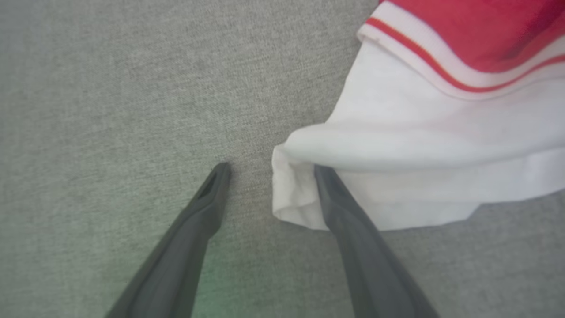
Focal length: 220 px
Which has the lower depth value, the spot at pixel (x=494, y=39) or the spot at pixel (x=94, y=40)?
The spot at pixel (x=494, y=39)
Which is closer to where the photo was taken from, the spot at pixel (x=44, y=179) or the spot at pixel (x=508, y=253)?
The spot at pixel (x=508, y=253)
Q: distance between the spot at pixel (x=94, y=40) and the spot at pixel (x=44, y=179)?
Around 8.0 centimeters
